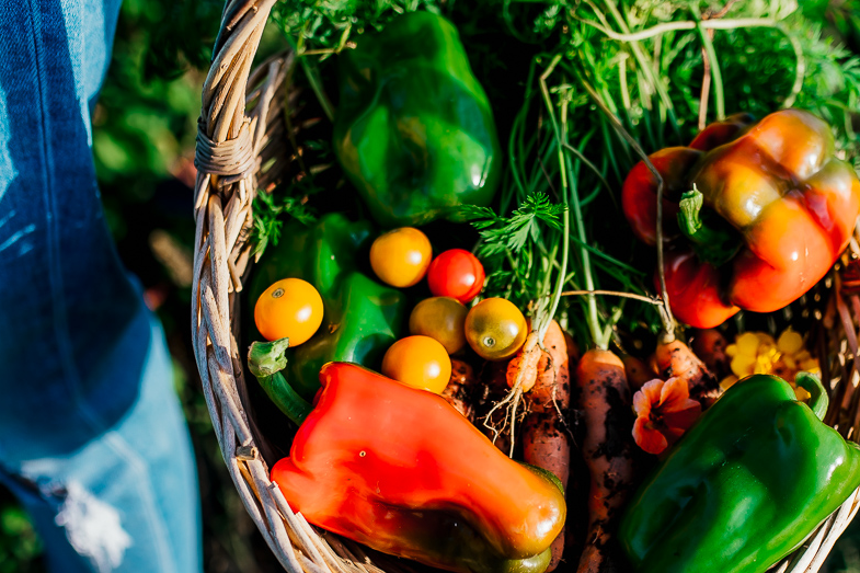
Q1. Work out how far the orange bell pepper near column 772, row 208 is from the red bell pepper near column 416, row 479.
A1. That's roughly 6.9in.

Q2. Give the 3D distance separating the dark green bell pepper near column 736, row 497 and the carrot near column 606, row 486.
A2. roughly 2.4in

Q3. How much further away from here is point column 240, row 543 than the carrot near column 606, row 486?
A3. The gap is 7.3in.

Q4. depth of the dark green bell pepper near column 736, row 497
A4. Depth: 16.8in.

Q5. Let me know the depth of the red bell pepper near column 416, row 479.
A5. It's 16.8in away.

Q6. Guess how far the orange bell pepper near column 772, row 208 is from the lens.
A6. About 16.8in from the camera.

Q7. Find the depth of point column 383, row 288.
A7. Maybe 18.3in.

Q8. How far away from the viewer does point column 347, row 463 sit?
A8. The camera is 16.5in from point column 347, row 463.

